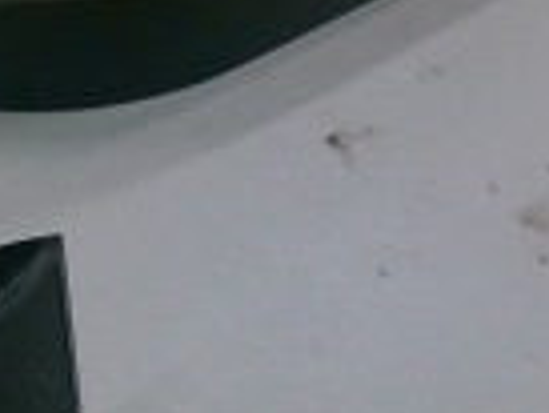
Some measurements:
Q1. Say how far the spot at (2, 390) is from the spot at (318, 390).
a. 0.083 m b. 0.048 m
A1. a

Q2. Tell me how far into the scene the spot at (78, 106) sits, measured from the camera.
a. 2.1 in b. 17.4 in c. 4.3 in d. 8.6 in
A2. d

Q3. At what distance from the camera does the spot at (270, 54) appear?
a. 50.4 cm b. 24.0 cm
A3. b

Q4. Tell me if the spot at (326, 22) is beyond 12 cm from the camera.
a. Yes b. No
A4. a

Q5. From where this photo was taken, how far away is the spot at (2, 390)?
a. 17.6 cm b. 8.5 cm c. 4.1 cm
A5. b

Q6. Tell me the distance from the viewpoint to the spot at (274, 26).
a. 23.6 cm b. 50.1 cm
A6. a

